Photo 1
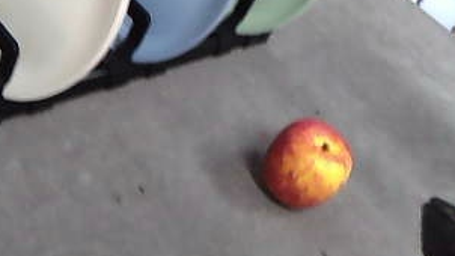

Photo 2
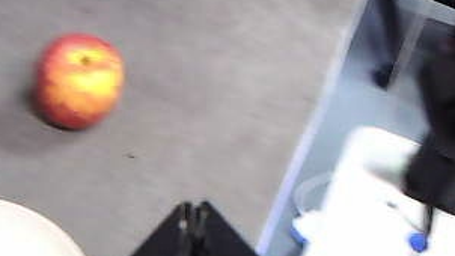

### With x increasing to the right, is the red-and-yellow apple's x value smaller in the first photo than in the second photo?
no

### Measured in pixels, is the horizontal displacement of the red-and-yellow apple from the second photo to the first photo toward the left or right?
right

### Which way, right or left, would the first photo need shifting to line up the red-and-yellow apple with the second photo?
left

